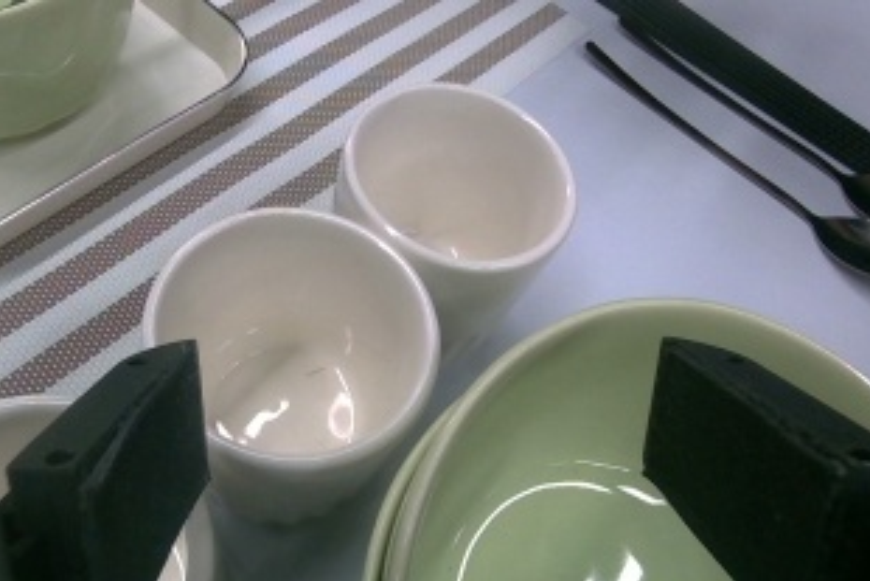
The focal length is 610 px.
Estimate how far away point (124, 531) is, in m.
0.070
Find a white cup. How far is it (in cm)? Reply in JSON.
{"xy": [456, 178], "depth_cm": 19.5}
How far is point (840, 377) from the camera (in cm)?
12.2
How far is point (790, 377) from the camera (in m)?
0.125
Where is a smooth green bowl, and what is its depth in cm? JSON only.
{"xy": [551, 573], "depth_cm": 15.6}
